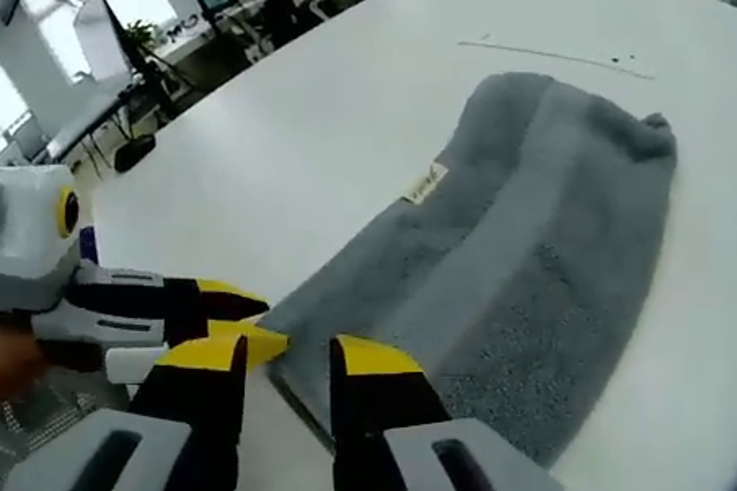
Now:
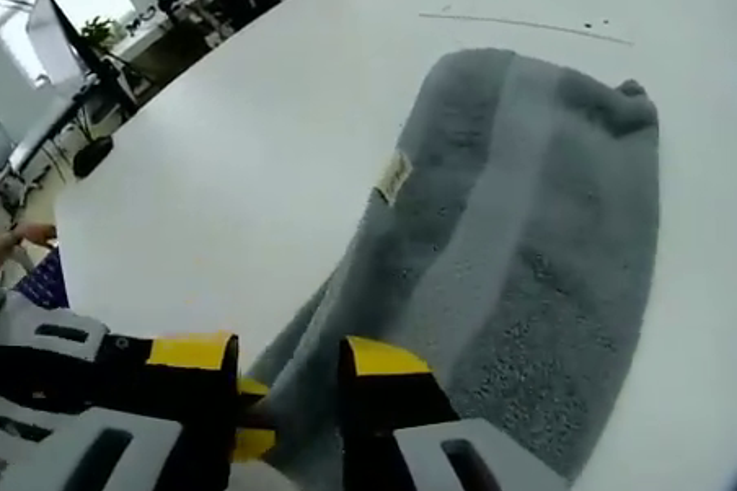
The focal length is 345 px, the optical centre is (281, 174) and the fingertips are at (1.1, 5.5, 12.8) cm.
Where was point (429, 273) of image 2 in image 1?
[444, 265]
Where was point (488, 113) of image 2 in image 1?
[521, 134]
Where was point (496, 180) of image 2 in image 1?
[519, 190]
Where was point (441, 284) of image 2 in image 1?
[452, 276]
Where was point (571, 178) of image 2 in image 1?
[588, 194]
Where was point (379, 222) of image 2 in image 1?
[402, 225]
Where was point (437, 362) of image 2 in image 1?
[439, 340]
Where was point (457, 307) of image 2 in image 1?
[466, 294]
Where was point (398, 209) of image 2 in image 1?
[422, 216]
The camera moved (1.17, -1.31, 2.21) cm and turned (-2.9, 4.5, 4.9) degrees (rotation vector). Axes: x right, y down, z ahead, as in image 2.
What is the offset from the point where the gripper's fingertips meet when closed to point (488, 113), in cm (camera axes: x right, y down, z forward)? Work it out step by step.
Same point in image 1: (521, 134)
Lens distortion: too large to triangulate
Estimated depth ≈ 19.7 cm
Right of the camera ≈ 13.7 cm
Down from the camera ≈ -4.1 cm
Offset = (right, down, depth) − fingertips = (13.7, -4.1, 19.7) − (1.1, 5.5, 12.8) = (12.6, -9.6, 6.9) cm
Between the fingers? no
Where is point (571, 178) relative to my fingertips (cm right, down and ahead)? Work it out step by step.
Same point in image 1: (588, 194)
Lens distortion: too large to triangulate
Estimated depth ≈ 14.9 cm
Right of the camera ≈ 17.0 cm
Down from the camera ≈ 0.2 cm
Offset = (right, down, depth) − fingertips = (17.0, 0.2, 14.9) − (1.1, 5.5, 12.8) = (15.9, -5.3, 2.1) cm
Between the fingers? no
